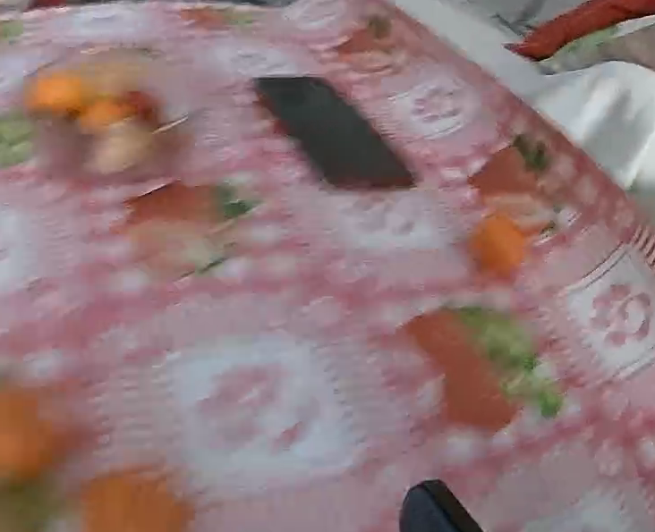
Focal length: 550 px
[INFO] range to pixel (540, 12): 1.475 m
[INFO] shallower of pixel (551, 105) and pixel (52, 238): pixel (52, 238)
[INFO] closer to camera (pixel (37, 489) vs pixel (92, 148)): pixel (37, 489)
